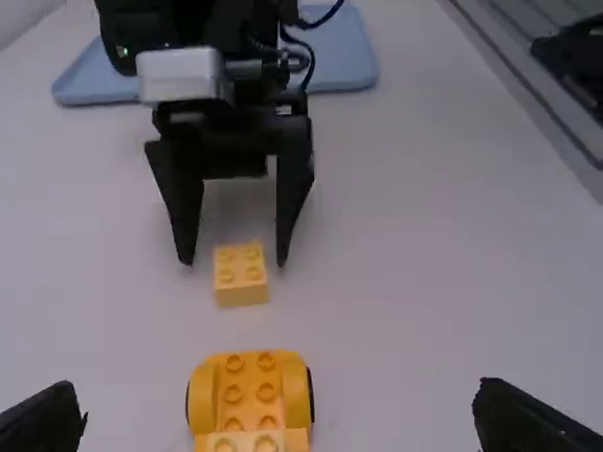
Prompt: Am I, at my fingertips, closer than 20 cm to the block at (241, 276)? Answer in JSON.
Response: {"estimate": true}

